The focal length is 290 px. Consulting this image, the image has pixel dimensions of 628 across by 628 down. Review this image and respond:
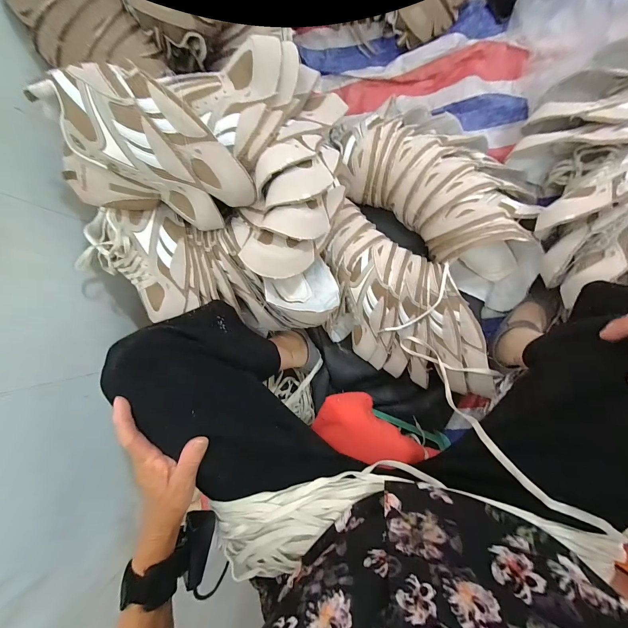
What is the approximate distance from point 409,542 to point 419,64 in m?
0.821

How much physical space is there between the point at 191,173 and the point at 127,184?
104mm

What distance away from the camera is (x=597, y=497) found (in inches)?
11.22

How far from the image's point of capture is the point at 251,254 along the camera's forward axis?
41.7 cm

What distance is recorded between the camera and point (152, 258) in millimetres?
500

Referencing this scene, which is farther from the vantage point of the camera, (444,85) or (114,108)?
(444,85)

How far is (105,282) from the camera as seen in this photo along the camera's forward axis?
1.953ft

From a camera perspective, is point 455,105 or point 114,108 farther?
point 455,105

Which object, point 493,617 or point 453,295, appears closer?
point 493,617

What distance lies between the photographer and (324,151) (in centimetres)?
45.6

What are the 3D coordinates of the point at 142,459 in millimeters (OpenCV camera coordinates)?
(-169, 144, 285)

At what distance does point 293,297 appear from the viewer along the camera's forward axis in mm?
512

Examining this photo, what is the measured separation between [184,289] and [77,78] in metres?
0.300

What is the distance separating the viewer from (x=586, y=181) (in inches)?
18.91

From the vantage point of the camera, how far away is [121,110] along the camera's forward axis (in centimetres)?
35.9

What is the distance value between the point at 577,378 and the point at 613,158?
40.9 cm

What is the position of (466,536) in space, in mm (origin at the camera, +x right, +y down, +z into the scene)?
(121, 177, 229)

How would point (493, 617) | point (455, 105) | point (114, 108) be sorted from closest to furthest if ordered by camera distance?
point (493, 617)
point (114, 108)
point (455, 105)

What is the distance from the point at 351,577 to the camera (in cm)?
20.7

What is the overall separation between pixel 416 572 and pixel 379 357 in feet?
1.297

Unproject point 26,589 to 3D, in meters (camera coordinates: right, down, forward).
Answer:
(-0.441, 0.424, 0.444)

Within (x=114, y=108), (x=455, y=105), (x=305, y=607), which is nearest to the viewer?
(x=305, y=607)

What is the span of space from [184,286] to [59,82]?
0.296m
